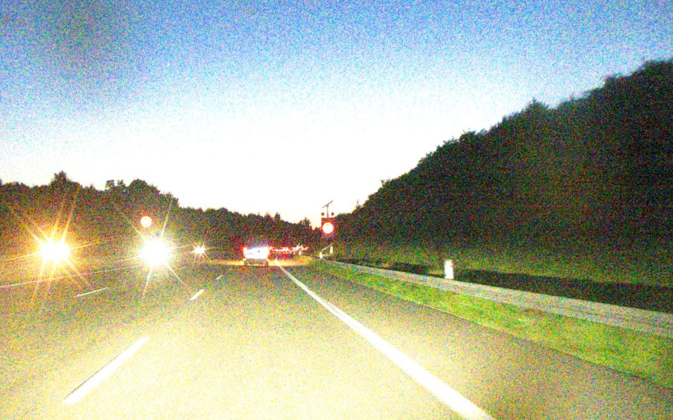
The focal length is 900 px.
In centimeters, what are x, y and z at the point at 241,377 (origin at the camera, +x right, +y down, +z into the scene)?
(-111, 188, 1052)

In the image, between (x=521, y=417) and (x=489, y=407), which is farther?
(x=489, y=407)

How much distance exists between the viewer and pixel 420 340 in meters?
15.3

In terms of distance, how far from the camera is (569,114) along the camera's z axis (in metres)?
73.6

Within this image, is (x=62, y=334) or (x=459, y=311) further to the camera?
(x=459, y=311)

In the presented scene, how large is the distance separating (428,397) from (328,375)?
1824 millimetres

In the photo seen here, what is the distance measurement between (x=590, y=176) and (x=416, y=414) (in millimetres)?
32851

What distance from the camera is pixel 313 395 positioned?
30.7ft

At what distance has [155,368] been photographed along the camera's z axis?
11.1 m

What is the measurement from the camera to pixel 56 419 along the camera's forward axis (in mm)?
7742

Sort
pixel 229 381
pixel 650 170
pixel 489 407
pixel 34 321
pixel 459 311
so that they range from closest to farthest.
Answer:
pixel 489 407 → pixel 229 381 → pixel 34 321 → pixel 459 311 → pixel 650 170

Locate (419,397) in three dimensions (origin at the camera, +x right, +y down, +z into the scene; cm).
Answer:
(86, 186, 943)

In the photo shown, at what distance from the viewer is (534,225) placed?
3852 cm

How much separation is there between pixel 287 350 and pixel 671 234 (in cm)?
1547

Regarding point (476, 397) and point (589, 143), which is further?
point (589, 143)

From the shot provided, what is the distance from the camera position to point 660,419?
28.0ft

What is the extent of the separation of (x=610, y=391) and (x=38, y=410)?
242 inches

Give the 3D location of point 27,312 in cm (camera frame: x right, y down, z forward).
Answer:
(-683, 217, 1952)

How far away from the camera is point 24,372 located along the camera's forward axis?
416 inches

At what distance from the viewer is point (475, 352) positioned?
13735 millimetres

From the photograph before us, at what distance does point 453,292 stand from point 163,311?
29.8 ft

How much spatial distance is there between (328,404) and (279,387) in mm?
1286

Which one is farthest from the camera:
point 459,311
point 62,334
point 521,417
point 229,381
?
point 459,311
